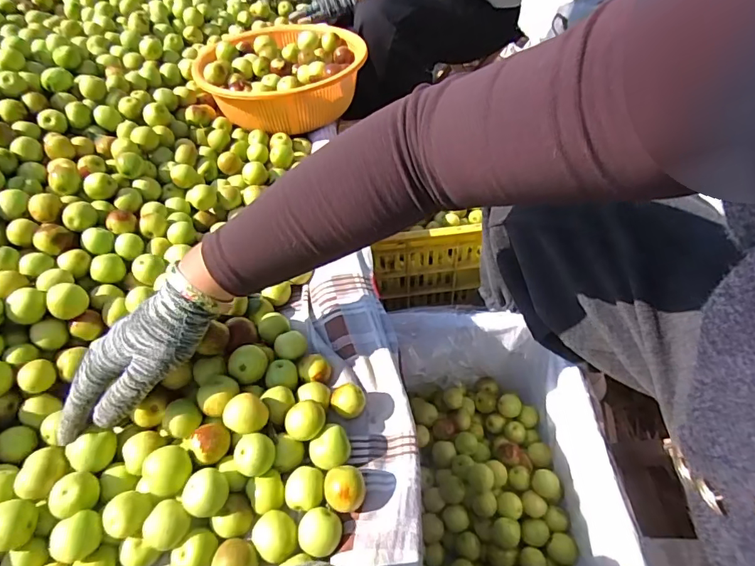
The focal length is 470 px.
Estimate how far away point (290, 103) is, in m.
0.72
